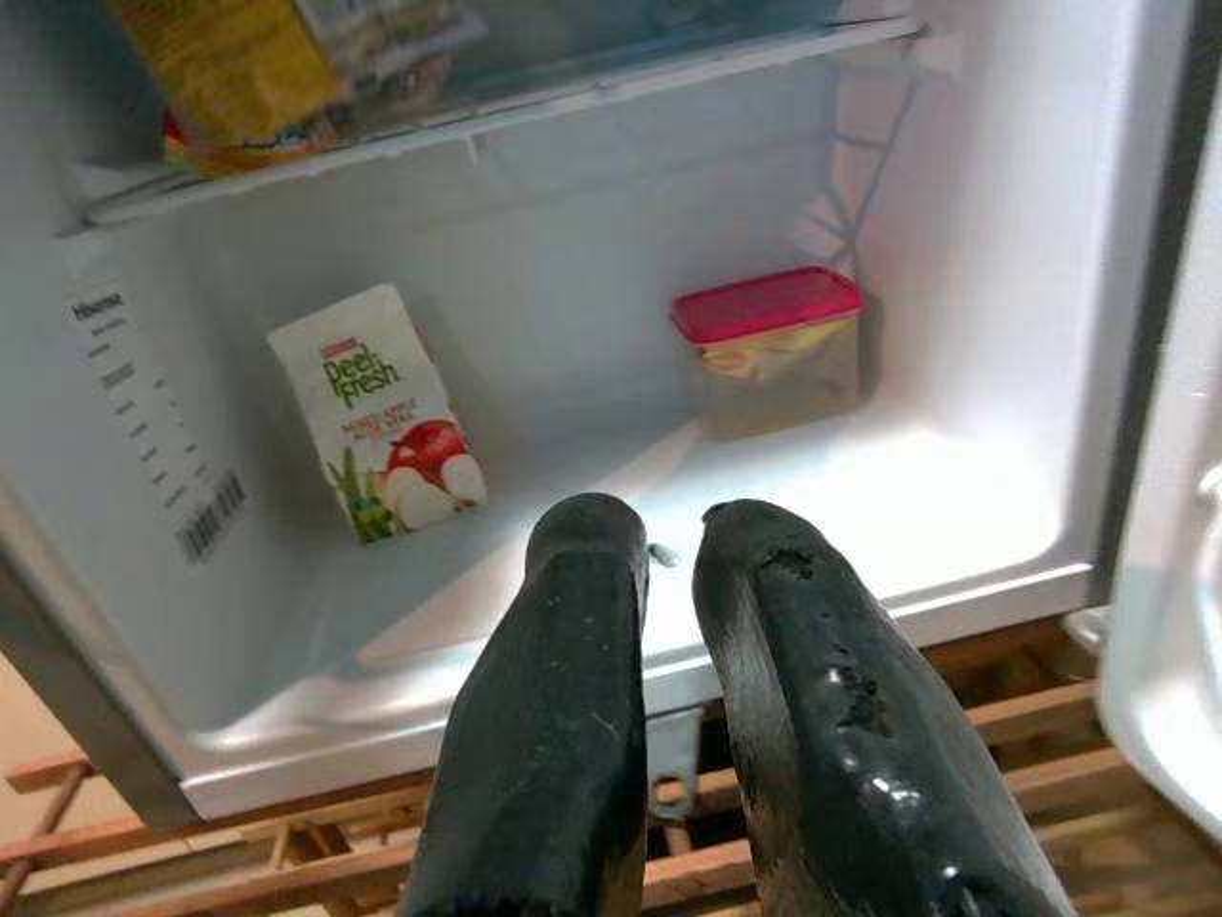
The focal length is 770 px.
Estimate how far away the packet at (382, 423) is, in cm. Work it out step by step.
Real size ≈ 12.4 cm
Edges: (330, 308), (427, 524)
Size in pixels = √((427 - 330)² + (524 - 308)²) = 237 px
Distance from the camera = focal length · real size / size in pixels = 770 · 12.4 / 237 = 40.3 cm
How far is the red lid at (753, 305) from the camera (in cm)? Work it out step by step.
Real size ≈ 10.2 cm
Edges: (677, 322), (856, 284)
Size in pixels = √((856 - 677)² + (322 - 284)²) = 183 px
Distance from the camera = focal length · real size / size in pixels = 770 · 10.2 / 183 = 42.9 cm
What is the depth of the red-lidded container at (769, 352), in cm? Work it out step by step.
Real size ≈ 9.2 cm
Edges: (695, 369), (857, 333)
Size in pixels = √((857 - 695)² + (369 - 333)²) = 166 px
Distance from the camera = focal length · real size / size in pixels = 770 · 9.2 / 166 = 42.7 cm
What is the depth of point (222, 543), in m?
0.365
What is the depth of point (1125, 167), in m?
0.242
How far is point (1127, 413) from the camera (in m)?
0.281
